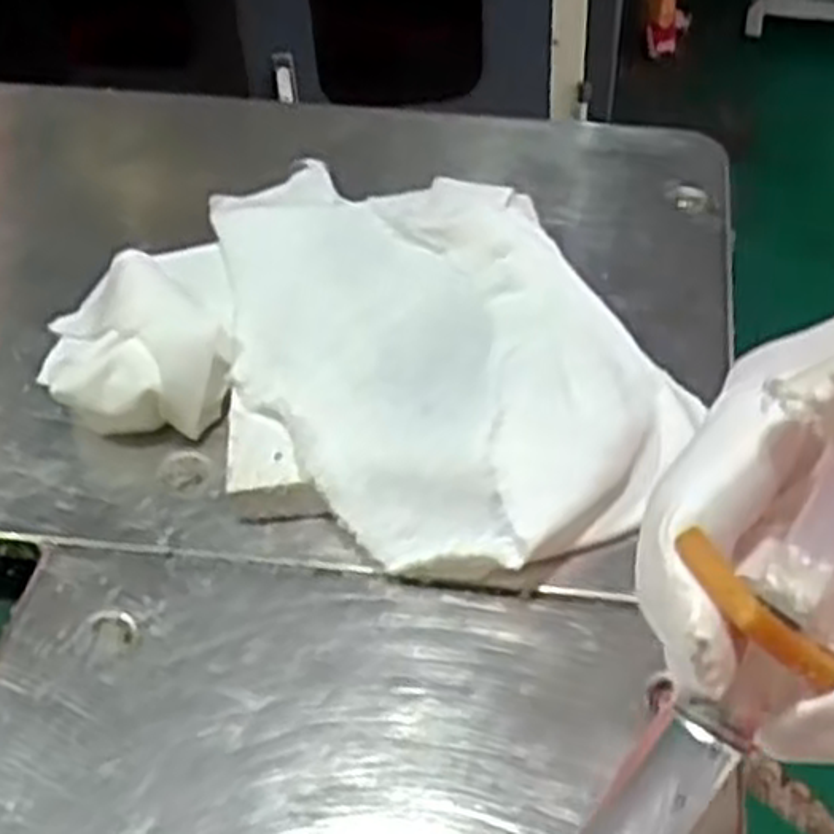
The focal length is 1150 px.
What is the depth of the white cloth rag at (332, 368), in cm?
44.9
